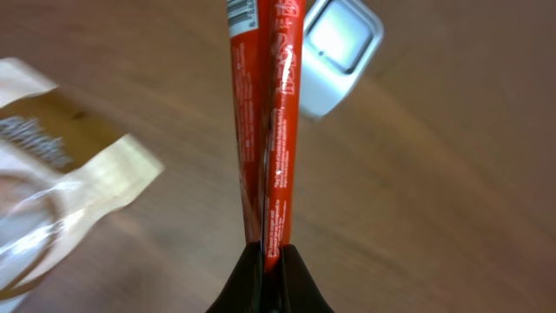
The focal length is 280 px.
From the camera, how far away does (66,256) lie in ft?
0.671

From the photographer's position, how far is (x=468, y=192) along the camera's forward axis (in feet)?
1.464

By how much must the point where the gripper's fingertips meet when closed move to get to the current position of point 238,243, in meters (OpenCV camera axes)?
(-0.034, 0.047, 0.168)

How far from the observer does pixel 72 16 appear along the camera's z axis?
10.60 inches

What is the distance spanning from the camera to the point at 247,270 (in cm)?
7.2

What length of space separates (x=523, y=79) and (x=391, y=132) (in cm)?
17.3

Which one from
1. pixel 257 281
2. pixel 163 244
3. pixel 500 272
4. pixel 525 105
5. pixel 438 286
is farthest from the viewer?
pixel 500 272

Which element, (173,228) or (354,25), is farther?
(354,25)

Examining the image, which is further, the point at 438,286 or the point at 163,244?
the point at 438,286

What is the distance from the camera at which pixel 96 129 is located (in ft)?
0.759

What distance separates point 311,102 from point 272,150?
0.869 feet

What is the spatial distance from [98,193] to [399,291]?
1.057 feet

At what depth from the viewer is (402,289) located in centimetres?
32.4

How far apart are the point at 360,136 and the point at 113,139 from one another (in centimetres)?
29.4

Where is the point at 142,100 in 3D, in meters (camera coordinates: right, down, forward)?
(-0.128, -0.053, 0.270)

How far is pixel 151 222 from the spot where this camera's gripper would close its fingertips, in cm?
17.7

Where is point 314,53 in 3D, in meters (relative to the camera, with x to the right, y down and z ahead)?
(0.042, -0.109, 0.301)

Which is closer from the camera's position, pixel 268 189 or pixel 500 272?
pixel 268 189

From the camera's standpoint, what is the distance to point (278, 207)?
0.275 ft

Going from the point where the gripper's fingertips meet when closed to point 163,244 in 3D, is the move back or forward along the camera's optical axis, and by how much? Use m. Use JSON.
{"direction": "forward", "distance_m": 0.140}

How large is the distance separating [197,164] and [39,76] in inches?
5.98

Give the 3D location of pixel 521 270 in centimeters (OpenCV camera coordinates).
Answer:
(38.3, 17.9, 43.4)

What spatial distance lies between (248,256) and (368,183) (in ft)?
1.003

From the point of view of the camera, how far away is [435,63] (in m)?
0.395

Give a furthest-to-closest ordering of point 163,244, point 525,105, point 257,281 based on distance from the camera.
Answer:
point 525,105 → point 163,244 → point 257,281

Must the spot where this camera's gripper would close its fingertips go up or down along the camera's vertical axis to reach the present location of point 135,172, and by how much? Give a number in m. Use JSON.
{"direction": "up", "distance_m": 0.021}

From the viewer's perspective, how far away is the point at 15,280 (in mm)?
181
